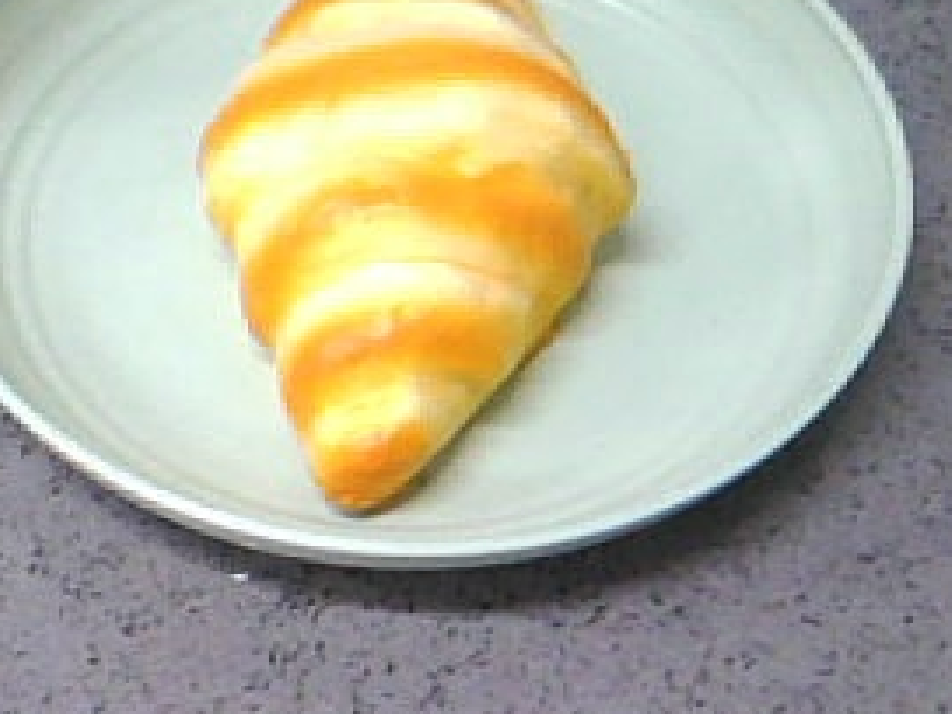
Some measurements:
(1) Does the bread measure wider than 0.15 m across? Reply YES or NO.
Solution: NO.
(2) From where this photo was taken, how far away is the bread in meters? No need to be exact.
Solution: Around 0.31 m.
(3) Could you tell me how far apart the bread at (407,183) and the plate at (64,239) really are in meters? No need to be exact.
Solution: Close to 0.08 m.
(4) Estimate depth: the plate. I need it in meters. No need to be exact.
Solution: It's roughly 0.36 m from the lens.
